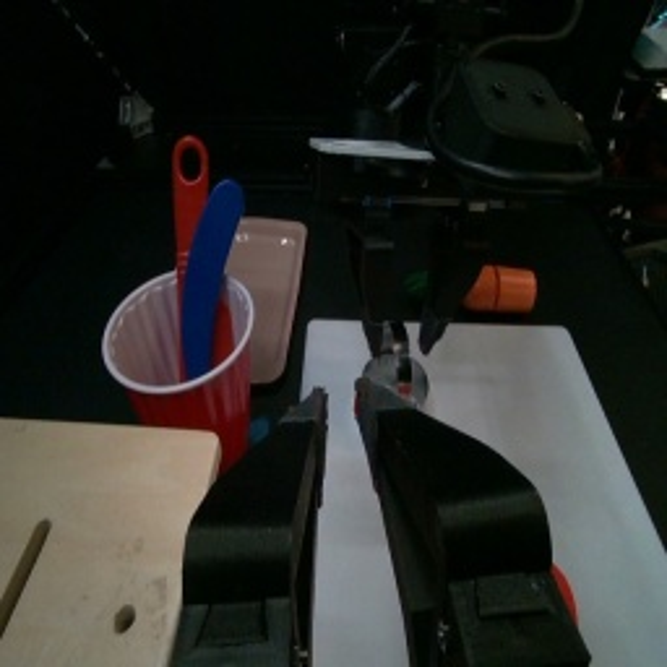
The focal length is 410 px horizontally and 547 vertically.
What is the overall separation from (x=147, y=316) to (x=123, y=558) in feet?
0.484

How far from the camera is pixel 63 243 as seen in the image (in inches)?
20.15

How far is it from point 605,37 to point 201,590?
2.665ft

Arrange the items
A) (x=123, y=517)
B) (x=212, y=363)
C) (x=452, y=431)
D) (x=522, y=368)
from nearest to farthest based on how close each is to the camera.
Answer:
(x=452, y=431) < (x=123, y=517) < (x=212, y=363) < (x=522, y=368)

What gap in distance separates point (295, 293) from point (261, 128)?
1.065 ft

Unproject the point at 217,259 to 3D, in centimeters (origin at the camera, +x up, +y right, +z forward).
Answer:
(3.9, -8.0, 28.1)

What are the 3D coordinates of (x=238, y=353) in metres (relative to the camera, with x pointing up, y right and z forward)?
(-0.009, -0.059, 0.253)

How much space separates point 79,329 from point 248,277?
179 mm

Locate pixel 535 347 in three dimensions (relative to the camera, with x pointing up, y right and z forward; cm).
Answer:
(-1.0, 19.7, 39.6)

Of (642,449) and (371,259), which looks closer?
(371,259)

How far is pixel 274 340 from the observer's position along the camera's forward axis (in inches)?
15.93

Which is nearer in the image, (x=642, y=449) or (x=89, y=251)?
(x=642, y=449)

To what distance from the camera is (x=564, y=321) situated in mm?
419

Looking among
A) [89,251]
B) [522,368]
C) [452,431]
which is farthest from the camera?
[89,251]

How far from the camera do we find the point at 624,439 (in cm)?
33.6

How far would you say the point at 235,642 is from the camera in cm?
6.6

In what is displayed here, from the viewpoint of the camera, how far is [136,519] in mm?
186

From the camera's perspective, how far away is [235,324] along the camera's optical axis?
0.301 metres

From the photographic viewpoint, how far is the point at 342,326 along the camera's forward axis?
1.363ft

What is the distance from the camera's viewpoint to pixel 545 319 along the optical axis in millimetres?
421

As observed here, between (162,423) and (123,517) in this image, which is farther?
(162,423)

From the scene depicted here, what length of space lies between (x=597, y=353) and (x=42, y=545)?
446mm

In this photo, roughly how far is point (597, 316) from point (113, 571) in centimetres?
45.7
